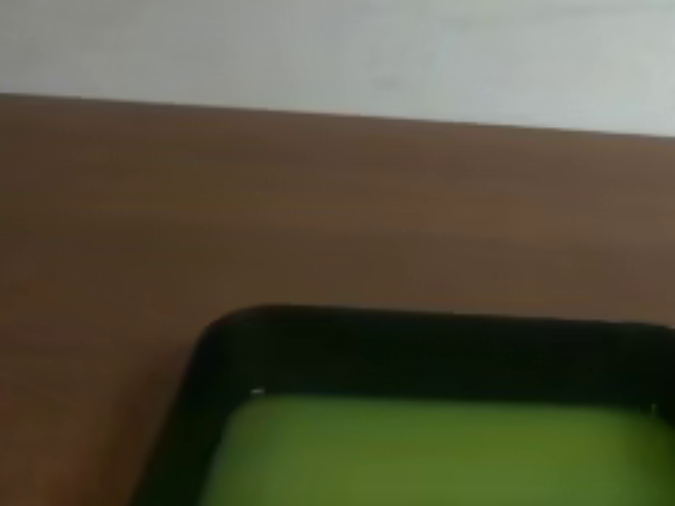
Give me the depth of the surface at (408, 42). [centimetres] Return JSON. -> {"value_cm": 59}
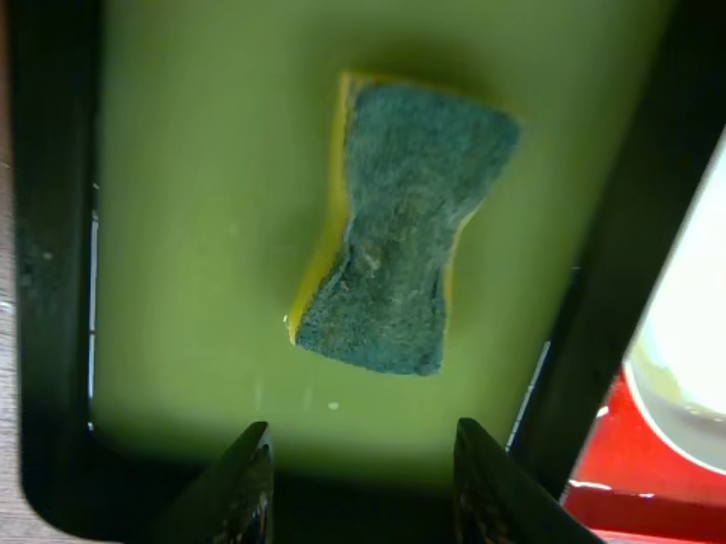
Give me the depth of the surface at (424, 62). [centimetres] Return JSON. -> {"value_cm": 16}
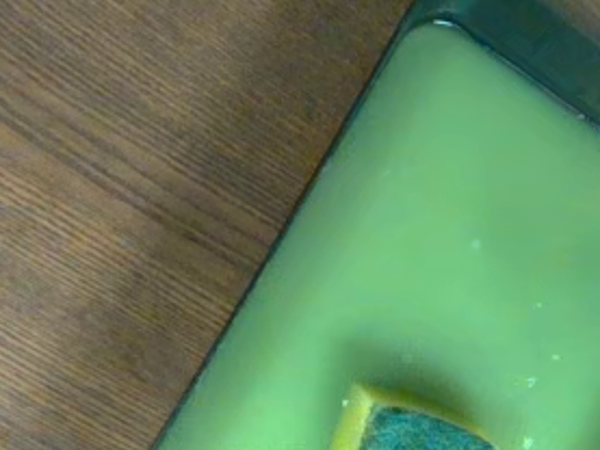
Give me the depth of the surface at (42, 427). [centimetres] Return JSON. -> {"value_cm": 25}
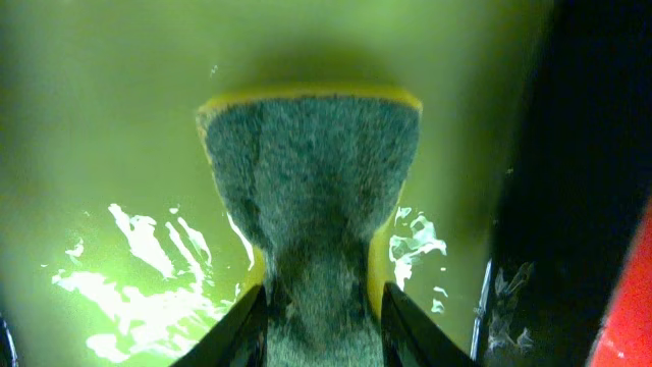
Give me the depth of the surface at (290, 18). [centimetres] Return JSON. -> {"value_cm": 9}
